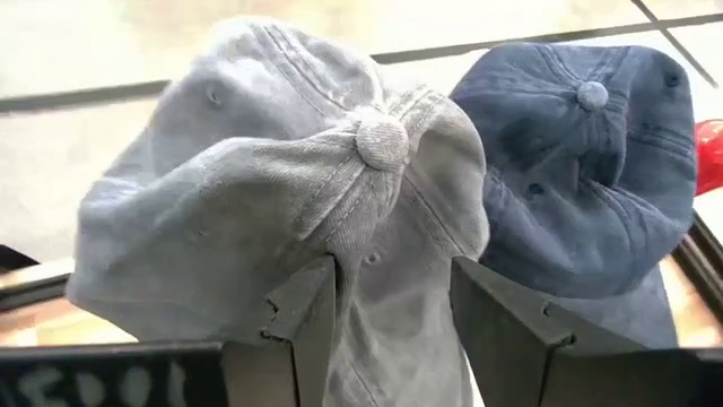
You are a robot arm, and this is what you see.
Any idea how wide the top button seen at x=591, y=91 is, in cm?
1.6 cm

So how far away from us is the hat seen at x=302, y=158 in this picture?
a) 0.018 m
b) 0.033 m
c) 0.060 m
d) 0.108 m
d

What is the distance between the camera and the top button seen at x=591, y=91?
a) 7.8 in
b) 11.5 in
a

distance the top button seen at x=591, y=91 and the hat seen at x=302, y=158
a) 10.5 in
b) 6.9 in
b

